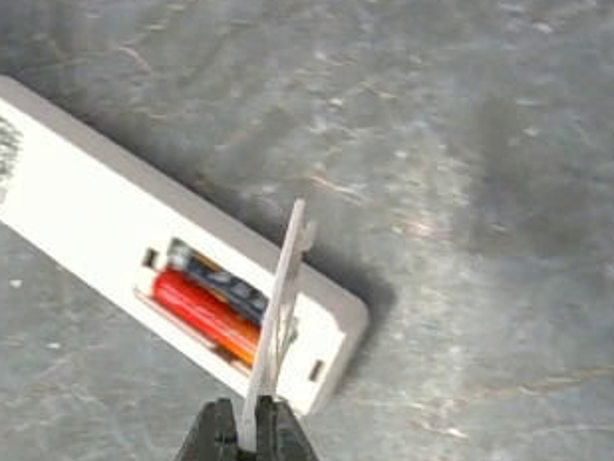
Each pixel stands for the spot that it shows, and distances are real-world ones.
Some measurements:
line length the spot at pixel 469,223 to the spot at pixel 603,344	0.043 metres
the spot at pixel 545,392 camera distance	0.212 metres
direct distance the spot at pixel 430,434–the spot at pixel 463,330	0.030 metres
depth at the spot at pixel 463,330	0.220 metres
the spot at pixel 402,217 camera depth	0.225 metres
